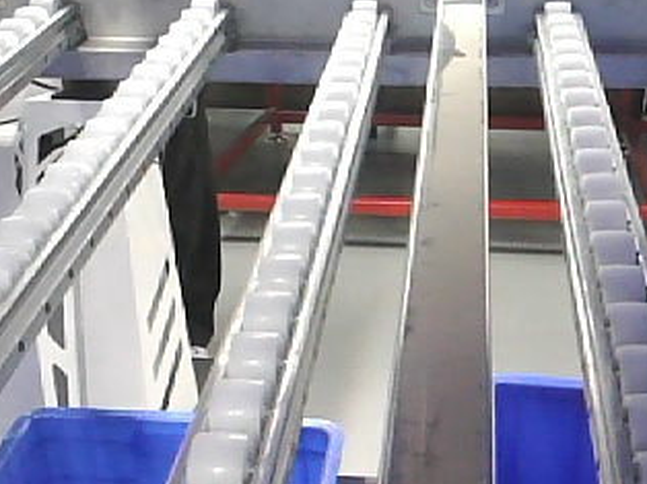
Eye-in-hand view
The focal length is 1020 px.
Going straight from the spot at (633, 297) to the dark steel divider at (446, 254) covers 3.7in.
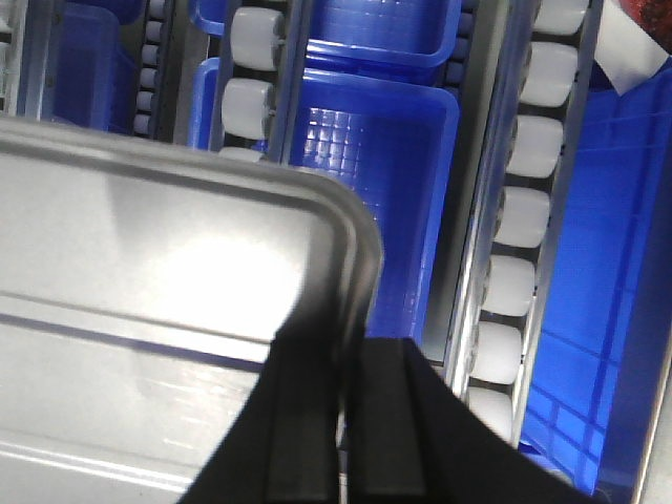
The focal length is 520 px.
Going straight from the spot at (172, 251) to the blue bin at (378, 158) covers 27.6in.
